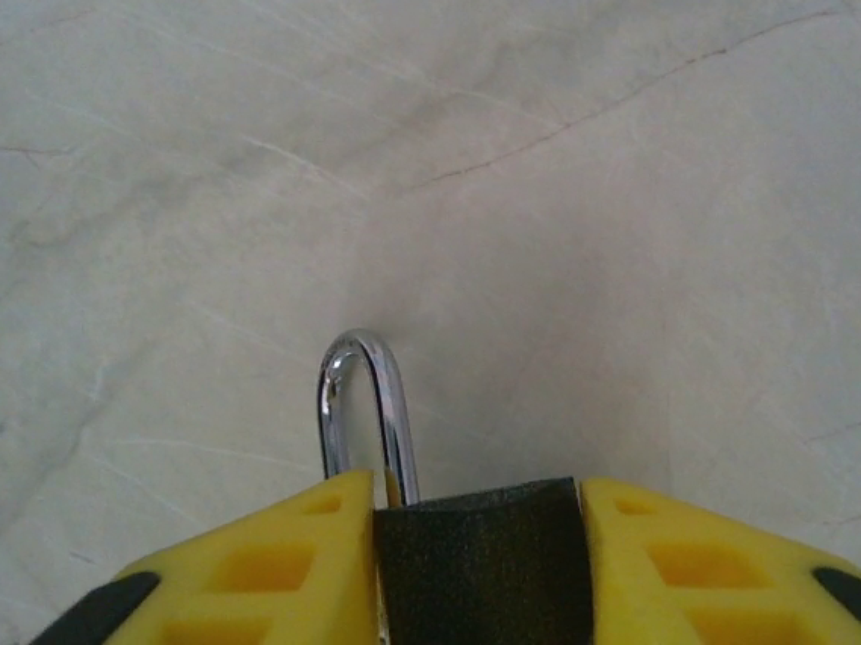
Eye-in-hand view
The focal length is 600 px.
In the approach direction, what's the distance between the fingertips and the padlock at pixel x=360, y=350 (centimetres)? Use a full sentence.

Moving straight along its axis, the tool tip reaches the level of the padlock at pixel x=360, y=350 after 2.3 cm.

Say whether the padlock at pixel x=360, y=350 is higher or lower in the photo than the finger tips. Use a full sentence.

The padlock at pixel x=360, y=350 is higher in the photo.

